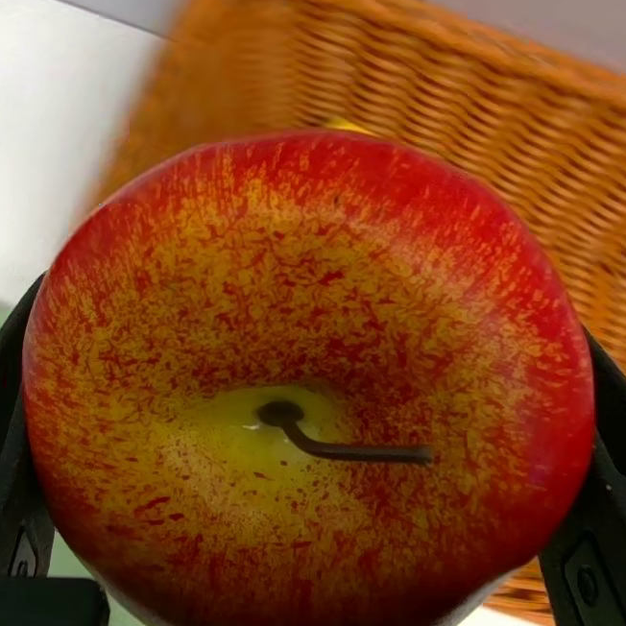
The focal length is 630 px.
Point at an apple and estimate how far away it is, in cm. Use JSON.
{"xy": [309, 373], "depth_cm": 7.1}
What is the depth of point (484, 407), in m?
0.067
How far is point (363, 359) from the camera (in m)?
0.070
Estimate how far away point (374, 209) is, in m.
0.067
